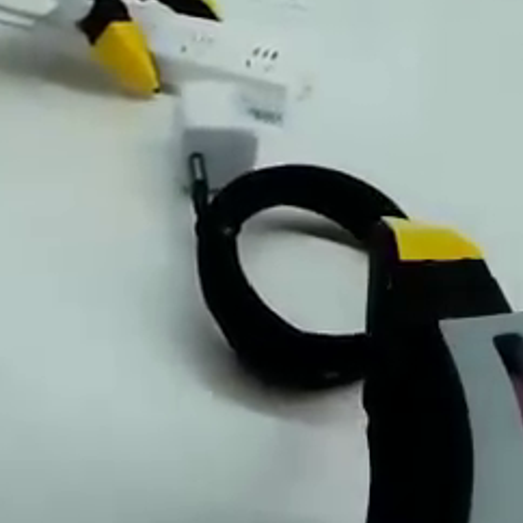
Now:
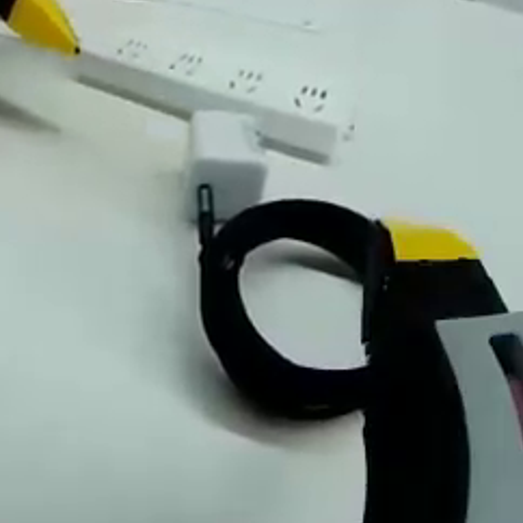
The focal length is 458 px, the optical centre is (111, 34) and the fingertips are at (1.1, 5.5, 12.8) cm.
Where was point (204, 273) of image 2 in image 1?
[201, 241]
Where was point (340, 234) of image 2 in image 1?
[341, 203]
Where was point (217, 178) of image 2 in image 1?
[208, 146]
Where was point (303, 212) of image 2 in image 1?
[300, 180]
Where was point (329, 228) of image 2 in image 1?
[329, 196]
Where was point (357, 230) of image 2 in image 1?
[358, 198]
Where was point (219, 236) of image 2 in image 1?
[214, 204]
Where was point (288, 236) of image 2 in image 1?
[286, 203]
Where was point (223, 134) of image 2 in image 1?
[211, 103]
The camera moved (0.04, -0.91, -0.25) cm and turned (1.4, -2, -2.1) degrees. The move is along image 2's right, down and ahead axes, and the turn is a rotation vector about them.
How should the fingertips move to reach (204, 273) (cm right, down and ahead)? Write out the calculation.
Match in image 1: (201, 241)
Lens distortion: too large to triangulate
Depth by eye ≈ 14.6 cm
Right of the camera ≈ 3.3 cm
Down from the camera ≈ 8.6 cm
From the fingertips = (right, down, depth) - fingertips = (3.3, 8.6, 14.6) - (1.1, 5.5, 12.8) = (2.2, 3.1, 1.8) cm
Would closing now pinch that exact spot? no
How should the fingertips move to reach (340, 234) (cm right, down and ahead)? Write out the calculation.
Match in image 1: (341, 203)
Lens distortion: too large to triangulate
Depth by eye ≈ 16.4 cm
Right of the camera ≈ 9.8 cm
Down from the camera ≈ 8.5 cm
From the fingertips = (right, down, depth) - fingertips = (9.8, 8.5, 16.4) - (1.1, 5.5, 12.8) = (8.7, 3.0, 3.6) cm
Would closing now pinch that exact spot? no
